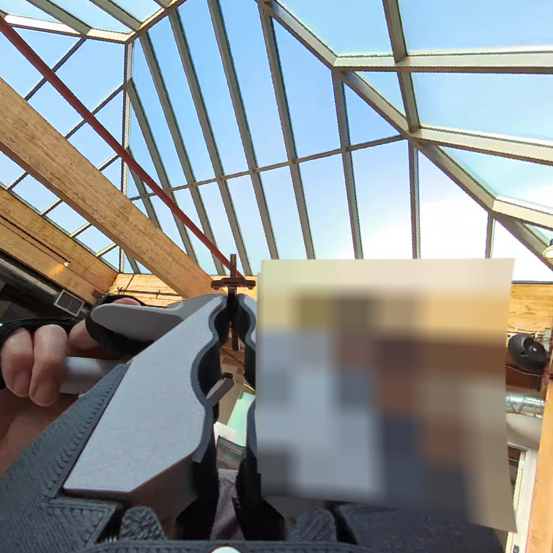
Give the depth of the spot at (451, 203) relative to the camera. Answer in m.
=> I'd estimate 4.88 m.
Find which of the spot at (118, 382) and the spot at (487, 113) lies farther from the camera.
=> The farther one is the spot at (487, 113).
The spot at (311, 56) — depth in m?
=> Estimated at 4.97 m.
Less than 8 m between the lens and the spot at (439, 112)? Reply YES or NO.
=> YES
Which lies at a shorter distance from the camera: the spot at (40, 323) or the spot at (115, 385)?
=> The spot at (115, 385) is the nearer one.
